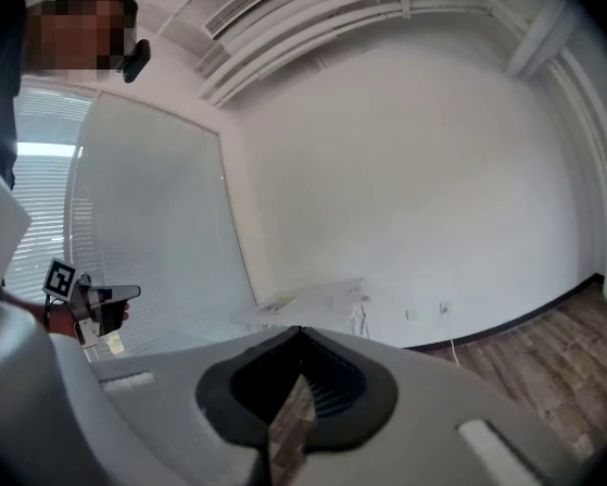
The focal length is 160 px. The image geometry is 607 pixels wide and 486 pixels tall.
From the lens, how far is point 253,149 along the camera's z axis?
1.415 metres

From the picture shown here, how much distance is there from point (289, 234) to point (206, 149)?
3.141ft

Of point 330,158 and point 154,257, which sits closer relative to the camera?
point 154,257

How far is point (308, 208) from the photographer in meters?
1.220

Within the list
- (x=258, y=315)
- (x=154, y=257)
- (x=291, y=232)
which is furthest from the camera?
(x=291, y=232)

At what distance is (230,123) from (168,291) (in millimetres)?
1595

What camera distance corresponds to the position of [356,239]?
107.8 centimetres

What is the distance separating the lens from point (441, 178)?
80.1cm

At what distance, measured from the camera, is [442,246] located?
2.730 ft

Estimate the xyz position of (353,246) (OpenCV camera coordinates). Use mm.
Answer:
(340, 21, 1092)

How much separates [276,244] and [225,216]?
47.0 cm

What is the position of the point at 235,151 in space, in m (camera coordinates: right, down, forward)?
(-0.631, -0.856, 1.358)

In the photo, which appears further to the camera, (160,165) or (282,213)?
(282,213)

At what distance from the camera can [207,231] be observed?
3.278 ft

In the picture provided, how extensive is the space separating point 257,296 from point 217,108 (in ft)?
5.856

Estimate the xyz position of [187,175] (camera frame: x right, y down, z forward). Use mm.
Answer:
(-772, -458, 919)

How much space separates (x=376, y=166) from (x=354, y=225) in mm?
415

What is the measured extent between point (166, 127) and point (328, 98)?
3.969ft

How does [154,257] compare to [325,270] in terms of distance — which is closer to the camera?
[154,257]

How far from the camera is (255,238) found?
136.4 centimetres

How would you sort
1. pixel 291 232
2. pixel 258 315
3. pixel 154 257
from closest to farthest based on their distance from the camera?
pixel 154 257
pixel 258 315
pixel 291 232

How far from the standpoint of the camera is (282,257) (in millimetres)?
1368

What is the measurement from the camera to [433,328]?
2.822 feet
